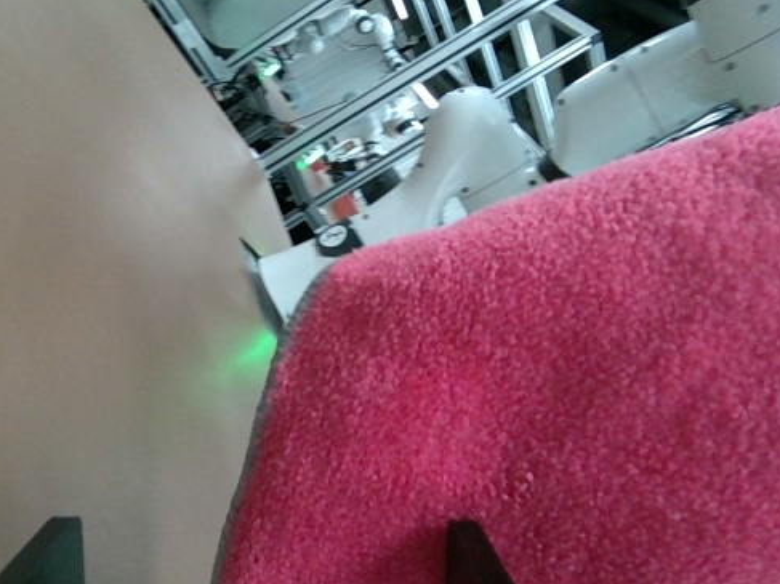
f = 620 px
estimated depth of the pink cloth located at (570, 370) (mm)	146
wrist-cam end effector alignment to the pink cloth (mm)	72 right / 47 up
